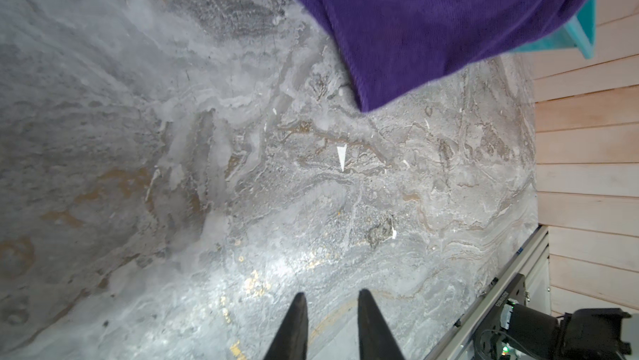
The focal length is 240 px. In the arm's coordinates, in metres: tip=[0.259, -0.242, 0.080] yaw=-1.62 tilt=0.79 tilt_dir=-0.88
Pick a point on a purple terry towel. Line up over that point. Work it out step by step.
Purple terry towel: pixel (418, 13)
Where the gripper would land: (263, 258)
Error right in the image ≈ 0.123 m
Error up in the image ≈ 0.178 m
Image right, in the arm's axes = (cos(yaw), sin(yaw)) = (cos(-1.62), sin(-1.62)) = (-0.049, -0.999)
Image up, in the arm's axes = (-sin(yaw), cos(yaw)) = (0.999, -0.049)
Move = error right × image right + error up × image up = 0.123 × (-0.049, -0.999) + 0.178 × (0.999, -0.049) = (0.172, -0.132) m
Target = tip + move = (0.259, -0.242) + (0.172, -0.132) = (0.431, -0.374) m
Distance to move = √(0.172² + (-0.132)²) = 0.217 m
Already lined up (within 0.02 m)? 0.217 ≥ 0.02, so no
